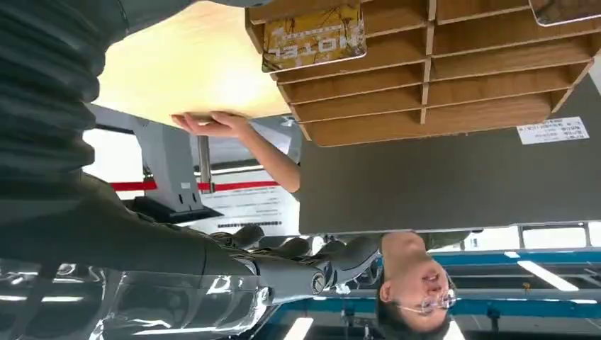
The camera's distance to the point at <344, 186> comes out to 15 in.
When the point at <237, 96> and the point at <329, 97> are compared by distance to the camera, the closer is the point at <329, 97>.
Depth-wise, of the point at <479, 52> and the point at <202, 81>, the nearer is the point at <479, 52>.
Measured from the camera, the point at <553, 70> is 9 in away.
From the viewpoint of this photo, the point at <458, 101> is 9 in away.
The segment joining the point at <237, 96> and the point at <479, 52> has a length of 17 in.
